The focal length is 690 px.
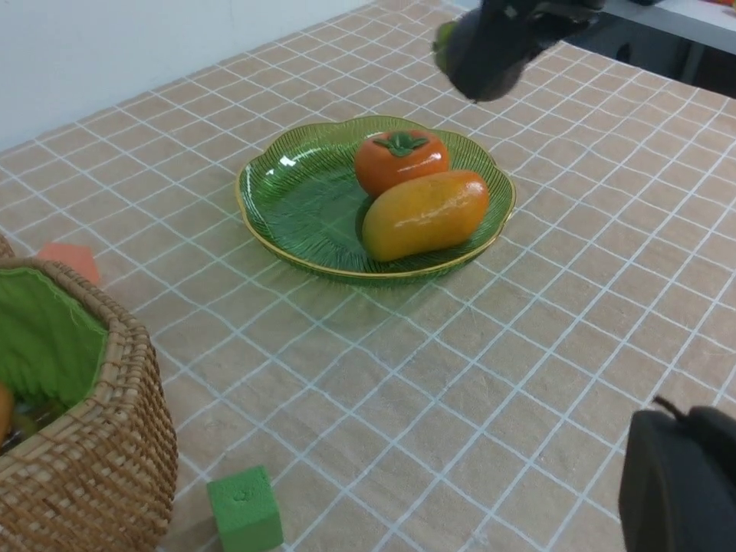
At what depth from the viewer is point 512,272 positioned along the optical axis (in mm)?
621

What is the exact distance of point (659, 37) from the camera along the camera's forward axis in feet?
4.214

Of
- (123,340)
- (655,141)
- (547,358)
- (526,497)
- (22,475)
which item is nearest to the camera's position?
(22,475)

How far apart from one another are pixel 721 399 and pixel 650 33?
39.16 inches

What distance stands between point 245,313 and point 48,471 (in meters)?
0.255

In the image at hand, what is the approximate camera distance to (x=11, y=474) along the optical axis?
316 millimetres

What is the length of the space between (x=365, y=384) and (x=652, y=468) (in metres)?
0.422

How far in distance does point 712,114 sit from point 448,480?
66.6 cm

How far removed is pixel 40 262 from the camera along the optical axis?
417mm

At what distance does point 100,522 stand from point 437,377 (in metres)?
0.251

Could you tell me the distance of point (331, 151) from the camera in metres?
0.711

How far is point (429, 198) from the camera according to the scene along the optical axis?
23.32 inches

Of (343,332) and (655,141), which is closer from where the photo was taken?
(343,332)

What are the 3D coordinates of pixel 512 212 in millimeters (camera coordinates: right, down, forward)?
(146, -64, 691)

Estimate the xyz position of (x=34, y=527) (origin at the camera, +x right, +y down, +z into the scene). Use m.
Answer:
(-0.154, 0.117, 0.330)

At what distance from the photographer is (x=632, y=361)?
0.540 meters

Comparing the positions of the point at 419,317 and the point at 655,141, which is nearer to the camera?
the point at 419,317

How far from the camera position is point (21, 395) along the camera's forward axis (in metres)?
0.462

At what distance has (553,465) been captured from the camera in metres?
0.463

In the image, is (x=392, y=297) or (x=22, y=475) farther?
(x=392, y=297)

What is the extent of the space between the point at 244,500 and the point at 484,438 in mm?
171

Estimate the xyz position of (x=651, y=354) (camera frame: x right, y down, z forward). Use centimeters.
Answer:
(22.8, 6.3, 54.6)

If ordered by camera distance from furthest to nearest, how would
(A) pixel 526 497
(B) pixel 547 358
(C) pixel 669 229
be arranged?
(C) pixel 669 229
(B) pixel 547 358
(A) pixel 526 497
